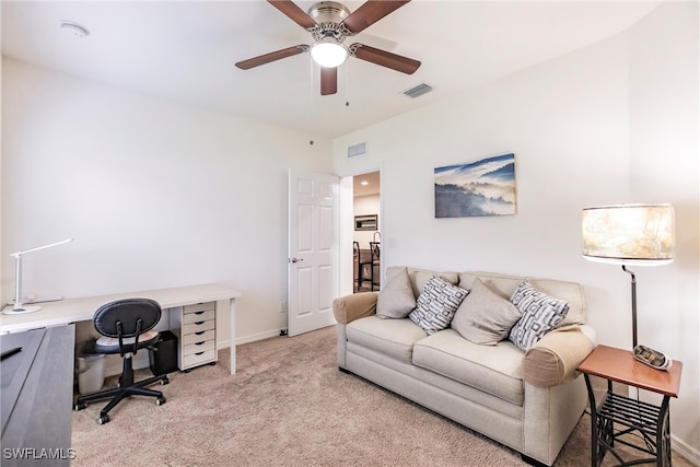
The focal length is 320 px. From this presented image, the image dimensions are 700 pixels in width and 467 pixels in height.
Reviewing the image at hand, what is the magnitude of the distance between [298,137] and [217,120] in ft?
3.46

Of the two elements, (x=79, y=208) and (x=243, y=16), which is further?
(x=79, y=208)

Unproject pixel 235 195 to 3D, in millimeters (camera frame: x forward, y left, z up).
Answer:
(3637, 1317, 441)

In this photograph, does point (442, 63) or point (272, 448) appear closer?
point (272, 448)

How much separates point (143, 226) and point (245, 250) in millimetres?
1049

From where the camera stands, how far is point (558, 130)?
8.15 ft

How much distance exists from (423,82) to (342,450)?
2920 mm

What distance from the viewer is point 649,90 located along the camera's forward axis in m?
2.03

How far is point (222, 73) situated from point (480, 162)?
2.41 meters

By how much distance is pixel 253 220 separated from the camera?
3.78 m

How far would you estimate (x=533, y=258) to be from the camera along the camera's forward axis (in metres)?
2.61

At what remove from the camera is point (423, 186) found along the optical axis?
3432 millimetres

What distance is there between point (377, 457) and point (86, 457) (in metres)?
1.67

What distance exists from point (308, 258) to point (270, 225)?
2.09 feet

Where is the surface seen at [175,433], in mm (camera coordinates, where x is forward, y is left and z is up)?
(2035, 1125, -1291)

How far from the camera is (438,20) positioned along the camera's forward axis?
6.57 ft

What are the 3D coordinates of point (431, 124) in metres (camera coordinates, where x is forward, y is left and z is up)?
(3.34, -0.86, 1.16)

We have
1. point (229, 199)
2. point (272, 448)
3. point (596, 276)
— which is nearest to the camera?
point (272, 448)

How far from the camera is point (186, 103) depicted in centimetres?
326

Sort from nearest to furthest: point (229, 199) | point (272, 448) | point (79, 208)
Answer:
point (272, 448)
point (79, 208)
point (229, 199)

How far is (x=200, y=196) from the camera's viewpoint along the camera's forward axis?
339cm

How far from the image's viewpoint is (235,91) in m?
3.00
